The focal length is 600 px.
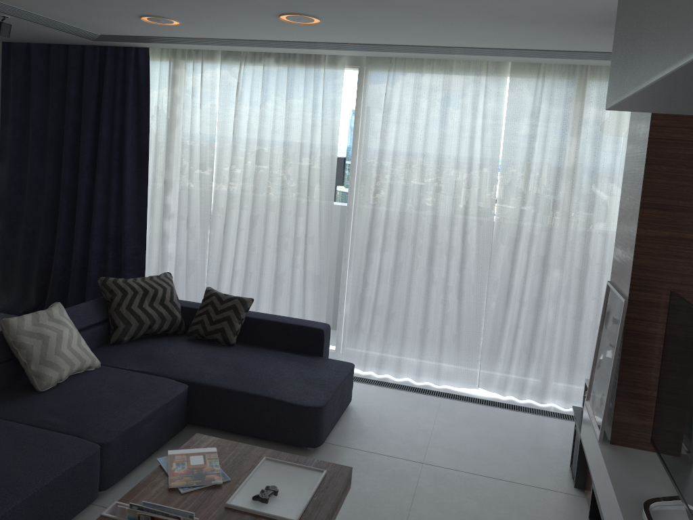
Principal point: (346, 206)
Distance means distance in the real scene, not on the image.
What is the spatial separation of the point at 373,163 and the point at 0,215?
12.0 ft

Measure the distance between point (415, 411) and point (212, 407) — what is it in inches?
57.3

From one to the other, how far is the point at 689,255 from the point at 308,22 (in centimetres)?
241

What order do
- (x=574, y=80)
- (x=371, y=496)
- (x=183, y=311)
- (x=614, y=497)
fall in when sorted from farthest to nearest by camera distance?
(x=183, y=311) → (x=574, y=80) → (x=371, y=496) → (x=614, y=497)

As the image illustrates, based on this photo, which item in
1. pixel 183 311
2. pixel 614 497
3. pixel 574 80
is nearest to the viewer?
pixel 614 497

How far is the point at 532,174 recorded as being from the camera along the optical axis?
450 centimetres

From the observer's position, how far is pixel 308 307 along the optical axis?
5.04 metres

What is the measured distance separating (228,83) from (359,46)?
1388mm

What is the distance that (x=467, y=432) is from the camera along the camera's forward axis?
3.98 meters

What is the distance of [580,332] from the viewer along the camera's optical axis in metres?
4.45

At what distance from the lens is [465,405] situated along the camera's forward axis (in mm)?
4437

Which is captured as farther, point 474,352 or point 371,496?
point 474,352

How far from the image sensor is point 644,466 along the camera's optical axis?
8.74 ft

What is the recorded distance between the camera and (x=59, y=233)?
5.51m

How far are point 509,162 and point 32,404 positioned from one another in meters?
3.48

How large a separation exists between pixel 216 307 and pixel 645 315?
290 centimetres

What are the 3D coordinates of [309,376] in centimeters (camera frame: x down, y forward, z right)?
(111, 391, -24)

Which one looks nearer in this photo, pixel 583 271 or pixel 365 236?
pixel 583 271

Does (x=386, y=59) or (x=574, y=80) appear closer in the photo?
(x=574, y=80)

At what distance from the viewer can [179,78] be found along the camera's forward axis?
526 cm

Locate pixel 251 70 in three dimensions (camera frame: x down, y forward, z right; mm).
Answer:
(-1162, 5088, -809)

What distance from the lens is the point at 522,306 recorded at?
454 centimetres

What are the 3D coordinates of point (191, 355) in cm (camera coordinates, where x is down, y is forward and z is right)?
(100, 403, -104)
